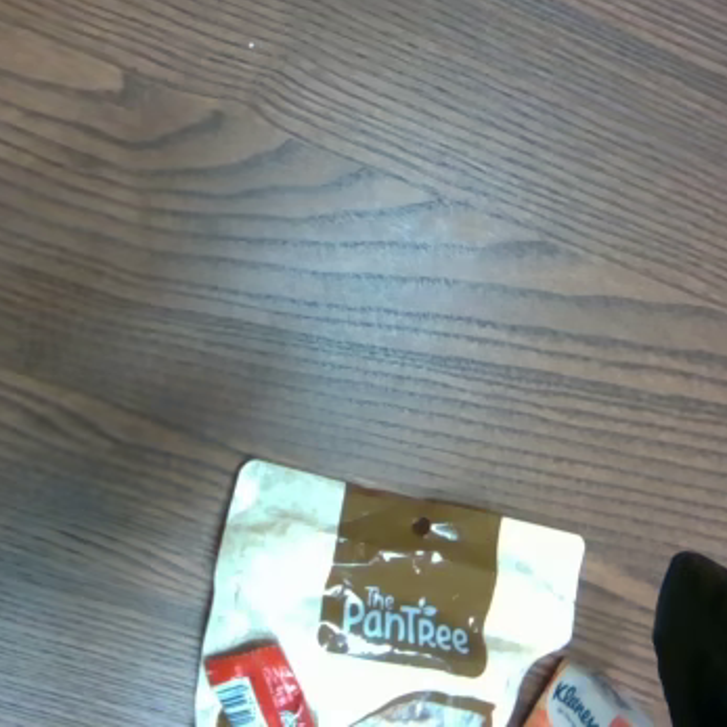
<question>Robot self-check: advance 20 centimetres in gripper direction; still short of the barcode at 235,696?</question>
<answer>No.</answer>
<question>For the tool to point directly at the barcode at 235,696, does it move up or down in the camera picture?</question>
<answer>Down.</answer>
<question>In the photo, does the barcode at 235,696 appear to the left of the hand?</question>
<answer>Yes.</answer>
